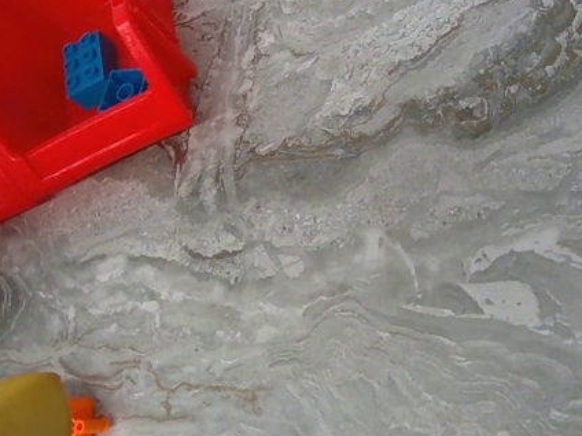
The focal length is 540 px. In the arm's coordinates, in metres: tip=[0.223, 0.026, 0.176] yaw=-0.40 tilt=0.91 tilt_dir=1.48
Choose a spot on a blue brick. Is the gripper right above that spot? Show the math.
Blue brick: at (91, 58)
Where the gripper would land: (468, 409)
Error right in the picture ≈ -0.225 m
Error up in the picture ≈ 0.233 m
Picture right, in the arm's axes = (cos(yaw), sin(yaw)) = (cos(-0.40), sin(-0.40)) = (0.921, -0.389)
Picture up, in the arm's axes = (-sin(yaw), cos(yaw)) = (0.389, 0.921)
Move = error right · picture right + error up · picture up = -0.225 · (0.921, -0.389) + 0.233 · (0.389, 0.921) = (-0.117, 0.302) m
Target = tip + move = (0.223, 0.026) + (-0.117, 0.302) = (0.106, 0.328) m
Distance to move = √((-0.117)² + 0.302²) = 0.324 m
Lined up (within 0.02 m)? 0.324 ≥ 0.02, so no
